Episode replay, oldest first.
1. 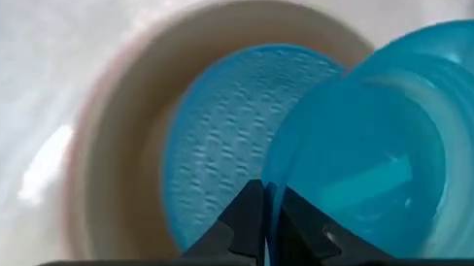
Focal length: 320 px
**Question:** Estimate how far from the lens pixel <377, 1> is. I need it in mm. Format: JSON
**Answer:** {"estimate_mm": 317}

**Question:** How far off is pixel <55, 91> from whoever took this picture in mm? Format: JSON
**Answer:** {"estimate_mm": 184}

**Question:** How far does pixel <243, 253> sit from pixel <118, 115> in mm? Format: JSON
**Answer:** {"estimate_mm": 149}

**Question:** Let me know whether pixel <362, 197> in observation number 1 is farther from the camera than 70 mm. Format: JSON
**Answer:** {"estimate": true}

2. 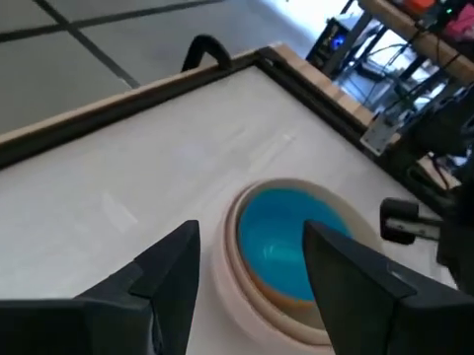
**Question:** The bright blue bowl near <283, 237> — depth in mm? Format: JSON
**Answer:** {"estimate_mm": 335}

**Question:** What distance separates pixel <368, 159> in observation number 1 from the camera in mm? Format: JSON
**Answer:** {"estimate_mm": 127}

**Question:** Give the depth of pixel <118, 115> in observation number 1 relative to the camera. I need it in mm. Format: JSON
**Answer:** {"estimate_mm": 186}

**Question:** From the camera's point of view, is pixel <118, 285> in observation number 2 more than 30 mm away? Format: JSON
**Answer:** {"estimate": true}

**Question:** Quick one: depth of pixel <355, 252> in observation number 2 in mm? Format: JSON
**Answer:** {"estimate_mm": 81}

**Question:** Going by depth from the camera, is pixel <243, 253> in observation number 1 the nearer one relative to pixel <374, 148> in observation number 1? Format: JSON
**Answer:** {"estimate": true}

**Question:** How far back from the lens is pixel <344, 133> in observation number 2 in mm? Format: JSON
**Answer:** {"estimate_mm": 691}

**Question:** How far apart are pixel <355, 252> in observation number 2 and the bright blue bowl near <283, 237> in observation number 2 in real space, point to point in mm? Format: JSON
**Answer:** {"estimate_mm": 259}

